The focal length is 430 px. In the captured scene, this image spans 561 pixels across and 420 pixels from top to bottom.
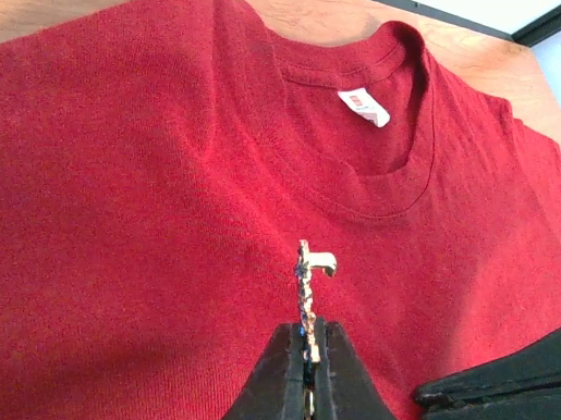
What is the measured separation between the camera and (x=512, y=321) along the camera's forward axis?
0.841 ft

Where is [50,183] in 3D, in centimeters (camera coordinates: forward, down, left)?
(11.0, -0.7, 5.8)

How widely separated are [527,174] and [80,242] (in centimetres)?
38.9

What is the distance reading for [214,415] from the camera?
0.118 meters

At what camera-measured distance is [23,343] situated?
96mm

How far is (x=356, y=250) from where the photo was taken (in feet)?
0.596

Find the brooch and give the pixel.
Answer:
(308, 285)

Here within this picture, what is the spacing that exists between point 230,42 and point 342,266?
10.0cm

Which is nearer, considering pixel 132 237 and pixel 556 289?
pixel 132 237

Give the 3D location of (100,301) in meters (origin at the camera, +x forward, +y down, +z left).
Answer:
(0.109, 0.023, 0.045)

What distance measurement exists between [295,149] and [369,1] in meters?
0.176

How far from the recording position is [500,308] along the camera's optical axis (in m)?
0.251

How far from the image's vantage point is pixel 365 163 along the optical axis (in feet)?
0.687

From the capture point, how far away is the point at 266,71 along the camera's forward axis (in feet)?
0.586

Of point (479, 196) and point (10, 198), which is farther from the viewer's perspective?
point (479, 196)

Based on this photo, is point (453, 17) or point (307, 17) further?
point (453, 17)

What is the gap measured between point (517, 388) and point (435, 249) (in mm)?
107

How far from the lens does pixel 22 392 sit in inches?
3.64
